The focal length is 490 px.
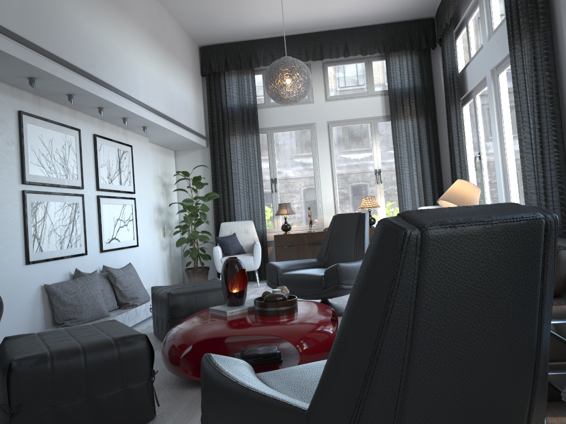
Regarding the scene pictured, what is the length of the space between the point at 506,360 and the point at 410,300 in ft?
0.87

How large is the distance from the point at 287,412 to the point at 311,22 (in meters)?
5.93

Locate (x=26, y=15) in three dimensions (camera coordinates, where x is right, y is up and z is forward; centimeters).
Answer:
(-158, 109, 301)

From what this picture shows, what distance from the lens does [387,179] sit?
6584 millimetres

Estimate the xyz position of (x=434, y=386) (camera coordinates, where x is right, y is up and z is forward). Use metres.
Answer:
(0.27, -0.35, 0.88)

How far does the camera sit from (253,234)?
256 inches

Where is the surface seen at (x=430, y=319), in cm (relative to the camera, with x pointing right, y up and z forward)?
(26, -22, 85)

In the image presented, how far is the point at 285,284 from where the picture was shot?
403cm

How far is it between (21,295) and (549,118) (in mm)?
3797

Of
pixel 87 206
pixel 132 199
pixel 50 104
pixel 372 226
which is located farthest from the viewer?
pixel 372 226

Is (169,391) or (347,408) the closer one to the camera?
(347,408)

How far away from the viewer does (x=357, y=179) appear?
6637 mm

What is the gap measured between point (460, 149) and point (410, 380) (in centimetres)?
529

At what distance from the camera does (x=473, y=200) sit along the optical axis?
3.87 meters

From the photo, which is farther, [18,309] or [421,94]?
[421,94]

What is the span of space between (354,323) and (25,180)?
3220 mm

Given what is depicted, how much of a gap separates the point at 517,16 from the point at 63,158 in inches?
145

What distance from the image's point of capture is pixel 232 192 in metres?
6.71

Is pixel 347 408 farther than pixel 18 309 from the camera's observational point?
No

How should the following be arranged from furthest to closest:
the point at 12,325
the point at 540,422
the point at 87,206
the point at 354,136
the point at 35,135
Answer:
the point at 354,136
the point at 87,206
the point at 35,135
the point at 12,325
the point at 540,422

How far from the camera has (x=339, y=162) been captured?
6673mm

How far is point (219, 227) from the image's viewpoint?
22.1 feet

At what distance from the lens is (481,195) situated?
5.62 meters
